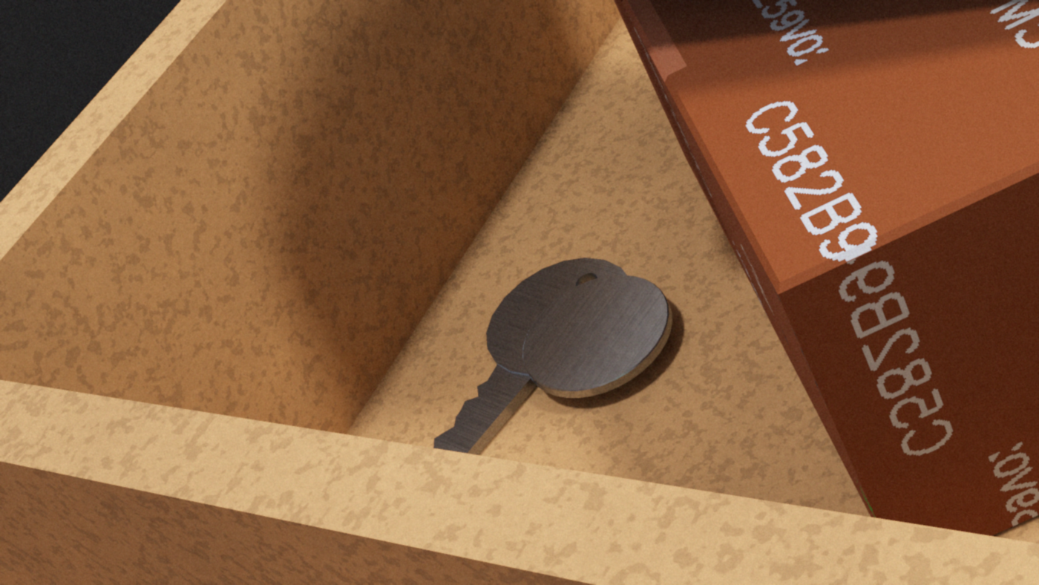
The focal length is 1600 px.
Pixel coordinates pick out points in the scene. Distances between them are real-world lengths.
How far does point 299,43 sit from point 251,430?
109 millimetres

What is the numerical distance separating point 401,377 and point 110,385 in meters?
0.06

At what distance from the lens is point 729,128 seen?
20.3cm

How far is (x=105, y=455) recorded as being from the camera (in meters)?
0.18

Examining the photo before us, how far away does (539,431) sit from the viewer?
0.854 ft

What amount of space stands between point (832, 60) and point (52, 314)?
114mm

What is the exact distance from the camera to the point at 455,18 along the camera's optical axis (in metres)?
0.30

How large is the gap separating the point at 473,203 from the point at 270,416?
0.208ft

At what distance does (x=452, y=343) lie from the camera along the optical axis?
0.29 m

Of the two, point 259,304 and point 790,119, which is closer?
point 790,119

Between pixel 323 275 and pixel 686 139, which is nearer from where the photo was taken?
pixel 686 139

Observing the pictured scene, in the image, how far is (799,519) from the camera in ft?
0.43

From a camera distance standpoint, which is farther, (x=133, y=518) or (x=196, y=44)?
(x=196, y=44)

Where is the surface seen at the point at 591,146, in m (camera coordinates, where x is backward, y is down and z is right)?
(-0.311, -0.028, 0.014)

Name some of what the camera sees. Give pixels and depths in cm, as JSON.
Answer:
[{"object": "coin", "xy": [597, 336], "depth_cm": 26.3}]

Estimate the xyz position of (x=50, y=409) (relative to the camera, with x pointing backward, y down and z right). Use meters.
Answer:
(-0.190, 0.014, -0.056)

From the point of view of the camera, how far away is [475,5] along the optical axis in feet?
0.99

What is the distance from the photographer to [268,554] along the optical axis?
0.17 metres
